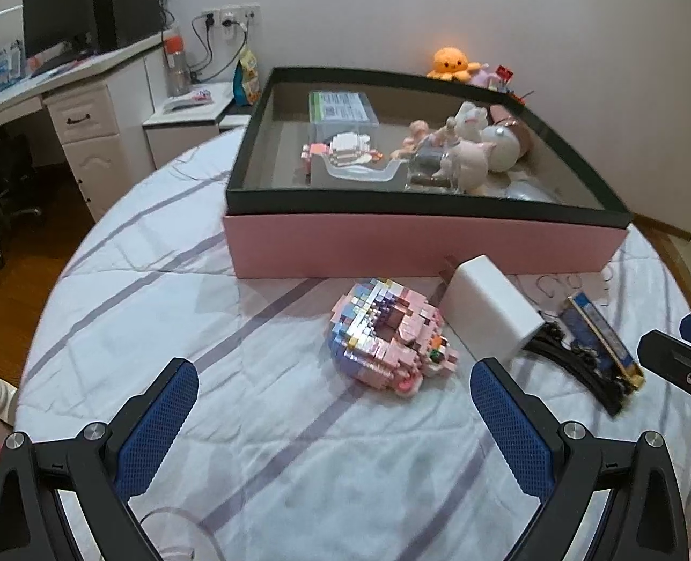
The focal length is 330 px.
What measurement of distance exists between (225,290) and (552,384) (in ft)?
0.627

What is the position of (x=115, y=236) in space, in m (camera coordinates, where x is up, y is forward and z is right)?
(0.029, 0.191, -0.161)

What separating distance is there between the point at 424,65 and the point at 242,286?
1.338 metres

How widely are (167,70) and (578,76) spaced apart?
5.957 feet

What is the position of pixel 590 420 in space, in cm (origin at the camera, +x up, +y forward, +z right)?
(-8.1, 13.7, 13.9)

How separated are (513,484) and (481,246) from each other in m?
0.130

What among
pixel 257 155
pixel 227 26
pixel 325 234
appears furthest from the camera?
pixel 227 26

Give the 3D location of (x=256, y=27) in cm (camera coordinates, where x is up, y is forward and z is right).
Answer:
(99.3, 98.4, -34.2)

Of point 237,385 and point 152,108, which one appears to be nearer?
point 237,385

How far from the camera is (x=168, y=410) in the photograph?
82mm

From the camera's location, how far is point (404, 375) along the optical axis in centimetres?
13.6

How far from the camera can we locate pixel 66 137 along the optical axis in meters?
0.750

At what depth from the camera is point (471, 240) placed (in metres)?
0.174

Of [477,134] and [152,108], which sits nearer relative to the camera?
[477,134]

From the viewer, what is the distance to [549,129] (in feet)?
0.851

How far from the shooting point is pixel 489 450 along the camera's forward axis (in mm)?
130

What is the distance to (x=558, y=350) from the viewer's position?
16.1cm

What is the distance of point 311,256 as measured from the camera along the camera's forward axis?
17.4 cm

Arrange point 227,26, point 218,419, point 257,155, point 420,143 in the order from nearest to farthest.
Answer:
point 218,419, point 257,155, point 420,143, point 227,26

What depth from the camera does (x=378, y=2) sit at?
0.918 m

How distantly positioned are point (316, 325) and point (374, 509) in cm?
9.4

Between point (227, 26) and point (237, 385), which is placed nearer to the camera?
point (237, 385)

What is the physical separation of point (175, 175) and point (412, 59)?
1244mm
